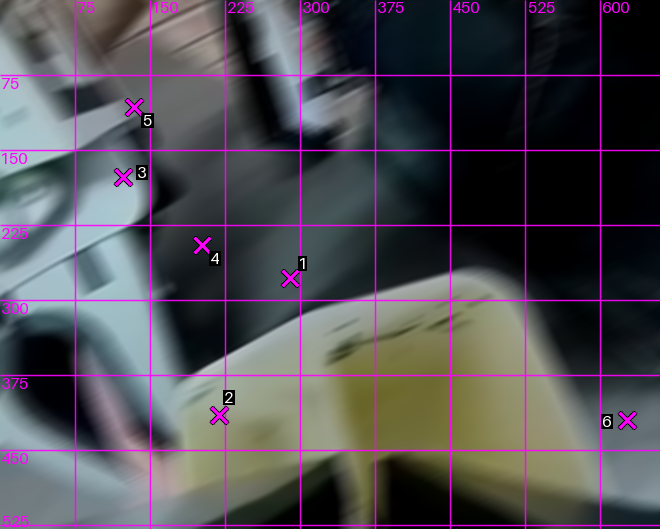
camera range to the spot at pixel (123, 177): 3.9 in.
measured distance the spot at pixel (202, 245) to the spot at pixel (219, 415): 6.2 in.
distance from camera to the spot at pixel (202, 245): 9.8 in.
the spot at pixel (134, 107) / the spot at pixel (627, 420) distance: 21.0 in.
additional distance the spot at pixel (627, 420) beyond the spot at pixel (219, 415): 1.5 in.
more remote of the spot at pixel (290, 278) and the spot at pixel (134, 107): The spot at pixel (134, 107).
